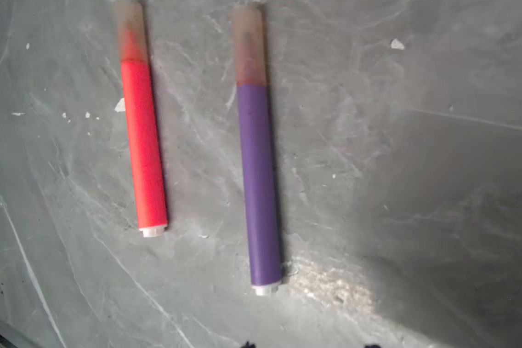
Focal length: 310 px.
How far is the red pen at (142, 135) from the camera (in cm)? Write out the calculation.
True span ≈ 13.5 cm
Endpoints: (128, 1), (154, 236)
Apparent span = √((154 − 128)² + (236 − 1)²) = 236 px
Distance = focal length × true span / apparent span = 310 × 13.5 / 236 = 17.7 cm
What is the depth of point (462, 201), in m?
0.128
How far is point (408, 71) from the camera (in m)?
0.134
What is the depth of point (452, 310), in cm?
13.1
